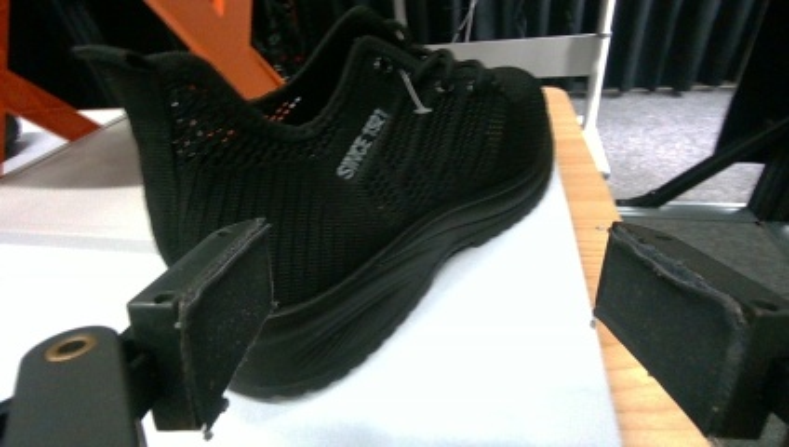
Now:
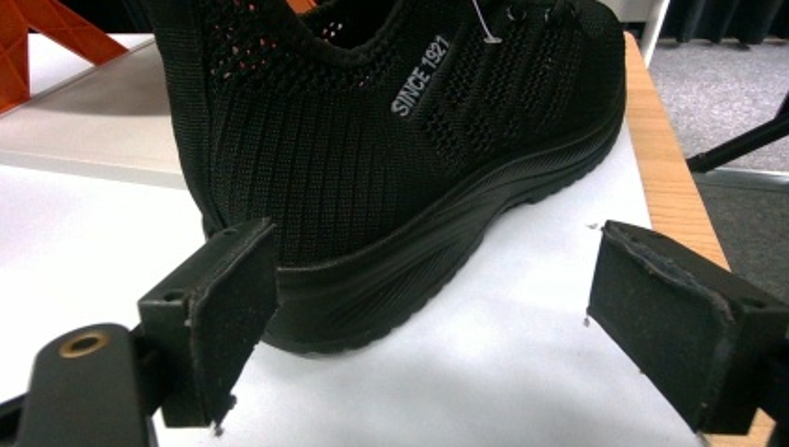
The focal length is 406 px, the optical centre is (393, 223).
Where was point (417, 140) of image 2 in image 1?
[362, 198]
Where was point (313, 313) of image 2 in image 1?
[274, 358]
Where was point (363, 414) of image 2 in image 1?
out of view
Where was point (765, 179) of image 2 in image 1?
[713, 210]
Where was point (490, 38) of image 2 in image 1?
[421, 108]
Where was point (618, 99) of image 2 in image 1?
[545, 151]
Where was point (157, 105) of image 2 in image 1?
[128, 176]
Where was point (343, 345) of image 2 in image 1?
[305, 387]
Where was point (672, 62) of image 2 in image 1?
[617, 109]
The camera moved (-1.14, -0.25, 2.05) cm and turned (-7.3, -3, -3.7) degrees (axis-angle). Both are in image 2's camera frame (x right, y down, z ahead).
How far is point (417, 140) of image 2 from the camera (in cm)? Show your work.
Same point in image 1: (362, 198)
Lens distortion: small
With the camera's turn undone = (362, 198) rotated by (7.3, 3, 3.7) degrees = (386, 144)
Shift in x = 386 - 417 = -31 px
Pixels from centre = 386 - 393 = -7 px
Depth = (focal length * move right - pixels from centre * move ahead) / shift = (406 * (-1.14) - (-7) * 2.05) / (-31) = (-462.84 - (-14.35)) / (-31) = -448.49 / (-31) = 14.5 cm
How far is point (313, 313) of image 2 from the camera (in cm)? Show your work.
Same point in image 1: (274, 358)
Lens distortion: small
With the camera's turn undone = (274, 358) rotated by (7.3, 3, 3.7) degrees = (294, 294)
Shift in x = 294 - 313 = -19 px
Pixels from centre = 294 - 393 = -99 px
Depth = (focal length * move right - pixels from centre * move ahead) / shift = (406 * (-1.14) - (-99) * 2.05) / (-19) = (-462.84 - (-202.95)) / (-19) = -259.89 / (-19) = 13.7 cm
